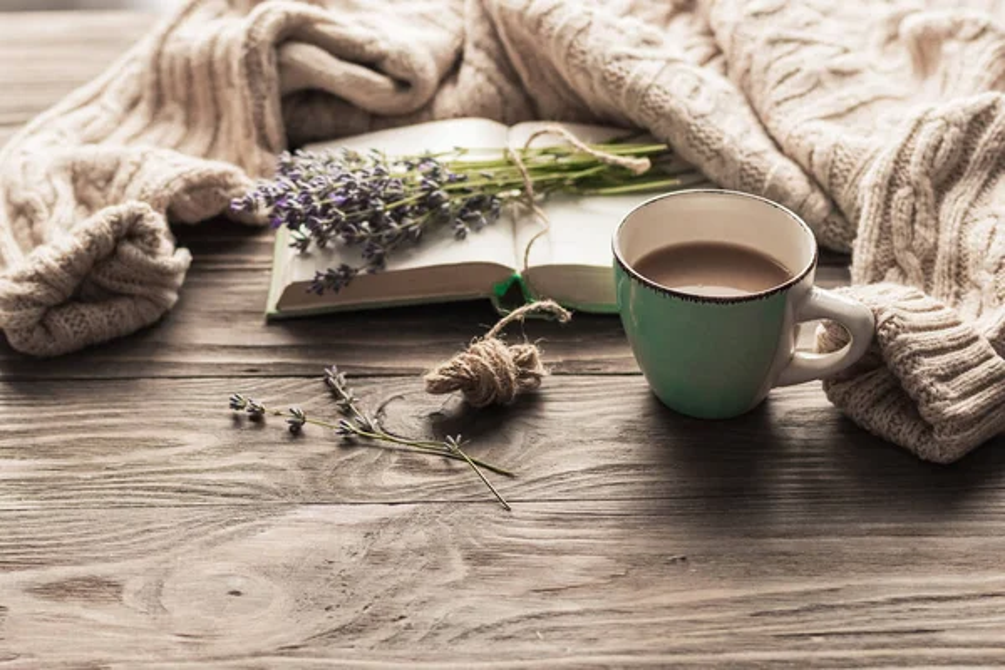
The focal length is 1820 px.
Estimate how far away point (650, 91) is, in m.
0.93
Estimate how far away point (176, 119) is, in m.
0.98
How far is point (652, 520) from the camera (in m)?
0.79
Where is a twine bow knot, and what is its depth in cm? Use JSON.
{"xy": [496, 364], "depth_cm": 82.9}
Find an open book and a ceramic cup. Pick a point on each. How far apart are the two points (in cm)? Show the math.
Open book: at (481, 250), depth ≈ 88.7 cm
Ceramic cup: at (724, 327), depth ≈ 77.4 cm
Gap across the image ≈ 11.1 cm
Depth gap = 88.7 − 77.4 = 11.3 cm
Total distance = √(gap across the image² + depth gap²) = √(11.1² + 11.3²) = 15.8 cm
